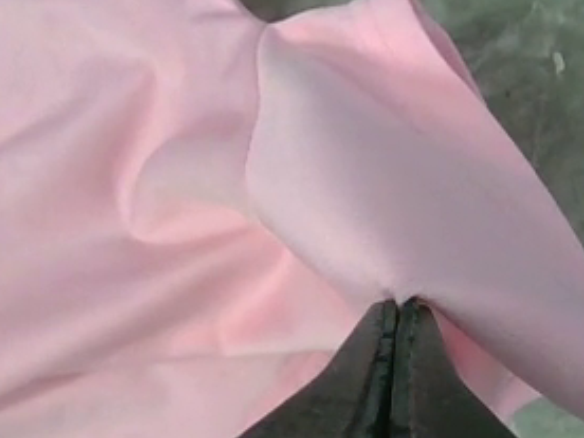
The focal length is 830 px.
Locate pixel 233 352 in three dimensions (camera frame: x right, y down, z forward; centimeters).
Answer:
(-1.9, 4.7, 30.0)

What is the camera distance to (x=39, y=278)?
325 mm

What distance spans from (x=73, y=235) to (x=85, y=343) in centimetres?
4.0

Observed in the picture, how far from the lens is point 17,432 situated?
33.1 cm

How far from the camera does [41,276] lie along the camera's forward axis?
0.325 meters

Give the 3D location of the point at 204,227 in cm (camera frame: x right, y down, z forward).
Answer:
(-3.0, 0.3, 30.2)

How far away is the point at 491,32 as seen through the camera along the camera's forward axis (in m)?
0.292

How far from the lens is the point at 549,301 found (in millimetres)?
155

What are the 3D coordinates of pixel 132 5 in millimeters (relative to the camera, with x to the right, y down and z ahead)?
(-57, -78, 317)

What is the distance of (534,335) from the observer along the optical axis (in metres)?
0.153

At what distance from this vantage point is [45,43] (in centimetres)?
33.1

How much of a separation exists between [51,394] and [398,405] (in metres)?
0.257

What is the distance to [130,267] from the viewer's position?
1.030 ft

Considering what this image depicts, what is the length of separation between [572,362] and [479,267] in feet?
0.084

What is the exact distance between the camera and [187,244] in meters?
0.306
